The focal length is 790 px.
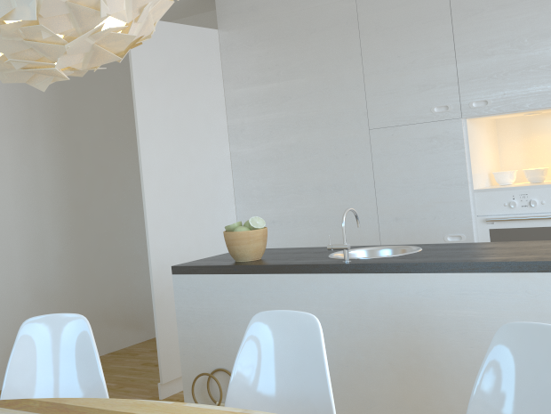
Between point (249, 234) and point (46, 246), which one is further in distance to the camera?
point (46, 246)

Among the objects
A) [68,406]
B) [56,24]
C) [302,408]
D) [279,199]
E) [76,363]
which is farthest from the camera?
[279,199]

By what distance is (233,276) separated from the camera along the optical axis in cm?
351

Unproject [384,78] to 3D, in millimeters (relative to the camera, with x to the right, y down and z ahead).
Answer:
(682, -806, 4975)

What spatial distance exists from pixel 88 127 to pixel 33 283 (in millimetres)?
1362

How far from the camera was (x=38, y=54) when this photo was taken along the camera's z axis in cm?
154

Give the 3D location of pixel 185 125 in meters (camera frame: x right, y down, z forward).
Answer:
(-0.61, -0.54, 5.23)

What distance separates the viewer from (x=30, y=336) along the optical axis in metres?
2.88

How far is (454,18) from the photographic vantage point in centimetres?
470

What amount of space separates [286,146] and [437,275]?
254 centimetres

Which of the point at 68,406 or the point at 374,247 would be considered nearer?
the point at 68,406

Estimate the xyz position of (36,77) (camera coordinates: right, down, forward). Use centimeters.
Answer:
(-51, -28, 164)

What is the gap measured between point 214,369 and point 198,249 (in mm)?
1748

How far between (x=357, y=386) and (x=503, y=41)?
2.35 m

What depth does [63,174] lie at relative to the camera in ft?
19.9

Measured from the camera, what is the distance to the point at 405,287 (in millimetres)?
3079

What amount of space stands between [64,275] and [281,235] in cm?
179

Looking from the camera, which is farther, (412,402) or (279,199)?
(279,199)

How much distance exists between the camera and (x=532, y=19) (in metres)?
4.47

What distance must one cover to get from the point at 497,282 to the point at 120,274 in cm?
423

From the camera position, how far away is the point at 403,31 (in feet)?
16.0

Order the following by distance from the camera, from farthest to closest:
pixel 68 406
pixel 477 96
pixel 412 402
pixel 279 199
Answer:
pixel 279 199 → pixel 477 96 → pixel 412 402 → pixel 68 406

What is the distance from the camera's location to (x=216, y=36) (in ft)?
18.3
